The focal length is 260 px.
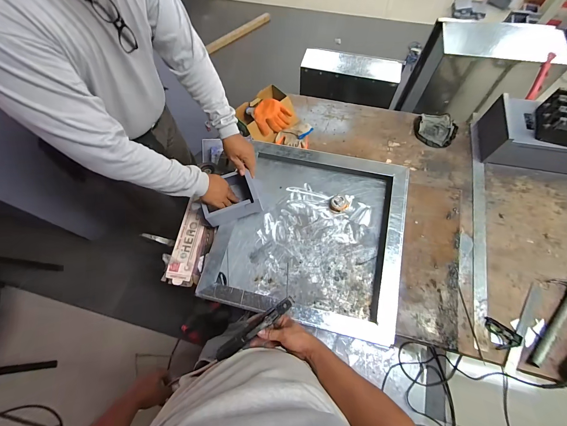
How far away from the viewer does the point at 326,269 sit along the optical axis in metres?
0.885

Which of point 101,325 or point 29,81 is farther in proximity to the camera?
point 101,325

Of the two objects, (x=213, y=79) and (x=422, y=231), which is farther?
(x=422, y=231)

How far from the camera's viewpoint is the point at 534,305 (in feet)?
2.708

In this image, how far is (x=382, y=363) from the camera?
135.6 centimetres

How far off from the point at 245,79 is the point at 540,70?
2.093m

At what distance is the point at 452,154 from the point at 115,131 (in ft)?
3.731

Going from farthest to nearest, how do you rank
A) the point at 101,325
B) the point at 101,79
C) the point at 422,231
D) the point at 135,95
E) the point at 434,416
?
the point at 101,325 > the point at 434,416 > the point at 422,231 > the point at 135,95 > the point at 101,79

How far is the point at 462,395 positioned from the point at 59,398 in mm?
2428

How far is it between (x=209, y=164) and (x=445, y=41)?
1284mm

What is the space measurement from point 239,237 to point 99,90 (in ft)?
1.884

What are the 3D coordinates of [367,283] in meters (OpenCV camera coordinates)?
(0.276, 0.232, 0.862)

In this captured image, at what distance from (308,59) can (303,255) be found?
109.2 centimetres

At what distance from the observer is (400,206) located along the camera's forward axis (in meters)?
0.881

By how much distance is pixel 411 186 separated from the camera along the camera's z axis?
0.944 m

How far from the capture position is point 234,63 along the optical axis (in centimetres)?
243.6

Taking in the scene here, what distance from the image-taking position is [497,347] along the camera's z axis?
778mm

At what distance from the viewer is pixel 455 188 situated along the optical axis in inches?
37.57

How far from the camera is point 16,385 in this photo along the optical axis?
5.203ft

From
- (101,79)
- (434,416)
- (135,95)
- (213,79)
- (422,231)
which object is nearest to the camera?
(101,79)

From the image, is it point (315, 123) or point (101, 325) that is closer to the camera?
point (315, 123)

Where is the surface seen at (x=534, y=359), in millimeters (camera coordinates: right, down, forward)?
(725, 423, 756)

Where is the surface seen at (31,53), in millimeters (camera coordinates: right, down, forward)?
(-417, -264, 434)
